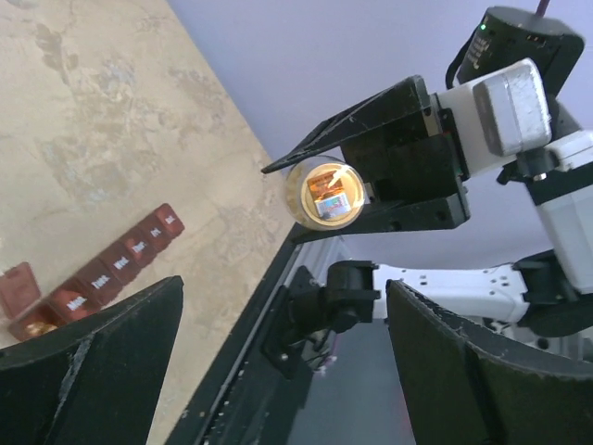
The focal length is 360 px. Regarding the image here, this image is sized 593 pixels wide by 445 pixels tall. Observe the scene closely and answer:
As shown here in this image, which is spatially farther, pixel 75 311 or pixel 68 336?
pixel 75 311

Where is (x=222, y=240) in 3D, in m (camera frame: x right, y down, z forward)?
(-0.114, 0.022, 0.520)

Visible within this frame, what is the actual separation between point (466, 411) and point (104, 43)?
564 millimetres

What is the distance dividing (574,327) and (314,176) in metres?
0.429

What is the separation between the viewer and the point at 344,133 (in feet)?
0.810

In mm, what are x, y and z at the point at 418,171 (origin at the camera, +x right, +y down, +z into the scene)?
(81, -38, 251)

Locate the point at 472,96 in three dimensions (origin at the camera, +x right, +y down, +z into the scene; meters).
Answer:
(0.107, -0.081, 0.225)

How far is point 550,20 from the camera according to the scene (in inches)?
10.06

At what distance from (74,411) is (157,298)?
4.6 cm

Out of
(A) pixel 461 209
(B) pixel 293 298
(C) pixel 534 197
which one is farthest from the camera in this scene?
(B) pixel 293 298

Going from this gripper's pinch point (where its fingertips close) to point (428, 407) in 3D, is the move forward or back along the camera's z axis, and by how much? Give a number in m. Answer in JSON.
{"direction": "back", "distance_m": 0.050}

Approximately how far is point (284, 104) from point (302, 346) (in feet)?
1.496

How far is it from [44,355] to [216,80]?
26.26 inches

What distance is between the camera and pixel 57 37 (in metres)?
0.413

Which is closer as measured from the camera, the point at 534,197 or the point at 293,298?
the point at 534,197

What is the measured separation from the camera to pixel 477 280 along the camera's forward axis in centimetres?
47.8

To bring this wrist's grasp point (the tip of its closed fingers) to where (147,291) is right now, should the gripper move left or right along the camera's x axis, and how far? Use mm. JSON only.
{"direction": "left", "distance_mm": 44}

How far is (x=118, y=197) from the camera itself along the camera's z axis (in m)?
0.403

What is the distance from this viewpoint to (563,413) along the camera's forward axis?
0.052m

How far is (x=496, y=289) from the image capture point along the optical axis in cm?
46.4

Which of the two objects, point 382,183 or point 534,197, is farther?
point 534,197

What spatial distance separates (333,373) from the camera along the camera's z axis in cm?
61.1

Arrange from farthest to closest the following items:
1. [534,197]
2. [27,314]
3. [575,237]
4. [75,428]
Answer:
1. [575,237]
2. [534,197]
3. [27,314]
4. [75,428]

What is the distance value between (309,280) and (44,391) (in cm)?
59.0

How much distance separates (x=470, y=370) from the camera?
0.247 ft

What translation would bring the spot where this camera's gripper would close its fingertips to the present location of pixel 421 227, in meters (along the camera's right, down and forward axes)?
(0.090, -0.023, 0.100)

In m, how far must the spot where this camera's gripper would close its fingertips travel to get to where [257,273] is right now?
0.416
